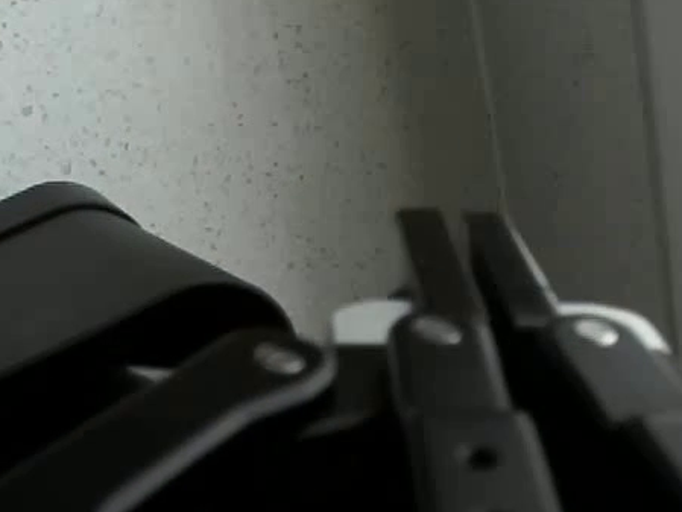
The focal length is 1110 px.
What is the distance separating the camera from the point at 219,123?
496 millimetres

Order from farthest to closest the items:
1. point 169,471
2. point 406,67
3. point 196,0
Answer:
1. point 406,67
2. point 196,0
3. point 169,471

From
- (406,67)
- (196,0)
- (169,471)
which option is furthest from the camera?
(406,67)

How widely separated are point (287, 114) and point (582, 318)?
389mm

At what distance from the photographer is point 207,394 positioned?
11.4cm

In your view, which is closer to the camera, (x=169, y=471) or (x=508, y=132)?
(x=169, y=471)

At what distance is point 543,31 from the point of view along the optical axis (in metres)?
0.52

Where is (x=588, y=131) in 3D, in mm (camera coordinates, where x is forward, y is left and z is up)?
(525, -114, 58)

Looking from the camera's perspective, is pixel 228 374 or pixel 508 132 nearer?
pixel 228 374

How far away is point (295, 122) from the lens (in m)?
0.52

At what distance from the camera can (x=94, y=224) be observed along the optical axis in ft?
1.14

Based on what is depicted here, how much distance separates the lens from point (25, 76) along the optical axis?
0.44 meters

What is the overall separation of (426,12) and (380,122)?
0.06 meters

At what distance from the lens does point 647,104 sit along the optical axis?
48.7 cm

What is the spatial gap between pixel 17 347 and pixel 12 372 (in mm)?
11

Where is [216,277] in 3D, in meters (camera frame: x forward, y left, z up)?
(0.291, 0.033, -0.005)

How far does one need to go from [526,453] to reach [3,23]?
0.38 metres

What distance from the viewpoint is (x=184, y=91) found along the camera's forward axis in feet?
1.58

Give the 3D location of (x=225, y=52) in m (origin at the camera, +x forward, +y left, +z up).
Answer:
(0.489, 0.052, 0.091)

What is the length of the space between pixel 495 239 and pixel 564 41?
1.231ft

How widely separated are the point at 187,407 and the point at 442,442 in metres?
0.03

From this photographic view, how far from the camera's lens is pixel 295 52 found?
508 mm
